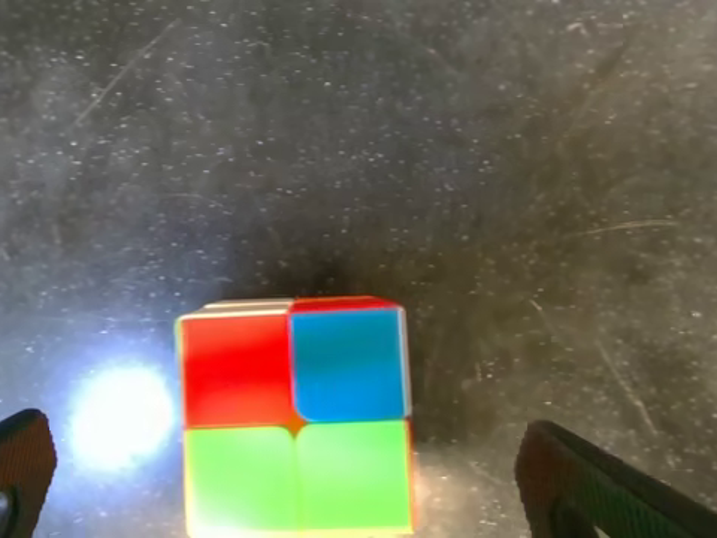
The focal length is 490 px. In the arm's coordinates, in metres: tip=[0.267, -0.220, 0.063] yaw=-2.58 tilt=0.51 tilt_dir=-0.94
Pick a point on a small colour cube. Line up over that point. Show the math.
Small colour cube: pixel (296, 414)
Going straight down, the gripper lands at: (288, 415)
Gap right in the picture ≈ 0.002 m
Gap up in the picture ≈ 0.001 m
Picture right, in the arm's axes = (cos(yaw), sin(yaw)) = (cos(-2.58), sin(-2.58)) = (-0.846, -0.533)
Picture up, in the arm's axes = (-sin(yaw), cos(yaw)) = (0.533, -0.846)
Move = gap right × picture right + gap up × picture up = 0.002 × (-0.846, -0.533) + 0.001 × (0.533, -0.846) = (-0.001, -0.002) m
New position = tip + move = (0.267, -0.220) + (-0.001, -0.002) = (0.266, -0.222) m
Length of the move = √((-0.001)² + (-0.002)²) = 0.002 m
Lined up already (within 0.02 m)? 0.002 < 0.02, so yes
